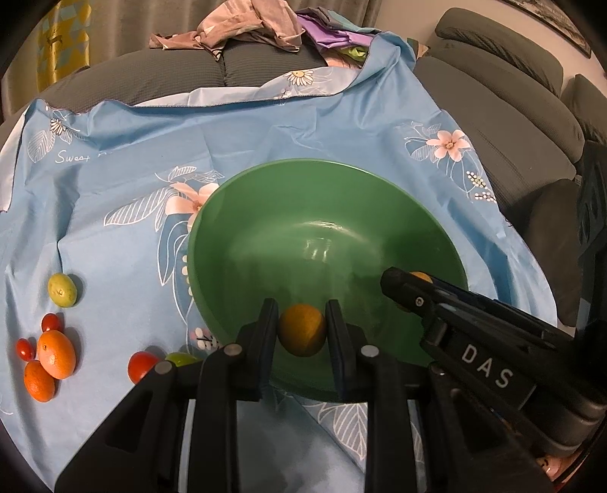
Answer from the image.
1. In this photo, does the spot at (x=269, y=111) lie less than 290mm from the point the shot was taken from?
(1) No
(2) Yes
1
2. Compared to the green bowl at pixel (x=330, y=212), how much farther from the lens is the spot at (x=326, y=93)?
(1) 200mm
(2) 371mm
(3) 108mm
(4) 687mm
1
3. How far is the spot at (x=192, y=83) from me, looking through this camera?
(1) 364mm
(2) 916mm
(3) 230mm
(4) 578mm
1
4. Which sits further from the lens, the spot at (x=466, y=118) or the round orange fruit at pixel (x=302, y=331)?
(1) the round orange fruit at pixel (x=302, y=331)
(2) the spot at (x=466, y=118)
2
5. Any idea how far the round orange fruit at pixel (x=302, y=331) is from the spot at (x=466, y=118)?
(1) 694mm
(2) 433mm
1
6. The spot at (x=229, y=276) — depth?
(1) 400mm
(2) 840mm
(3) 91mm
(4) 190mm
4
